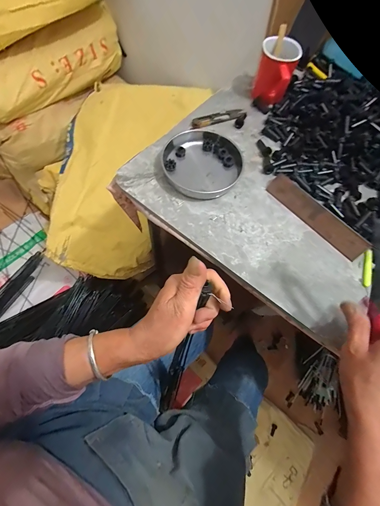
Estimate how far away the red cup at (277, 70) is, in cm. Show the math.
Endpoints: (285, 36), (269, 105)
True size ~ 14.2 cm
Size in the image = sqrt((285 - 269)**2 + (105 - 36)**2) = 71 px
Focal length ~ 250 px
Depth = focal length * true size / size in the image = 250 * 14.2 / 71 = 50.0 cm
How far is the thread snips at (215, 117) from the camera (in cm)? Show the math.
Endpoints: (192, 119), (245, 118)
True size ~ 10.7 cm
Size in the image = sqrt((245 - 192)**2 + (119 - 118)**2) = 53 px
Depth = focal length * true size / size in the image = 250 * 10.7 / 53 = 50.5 cm
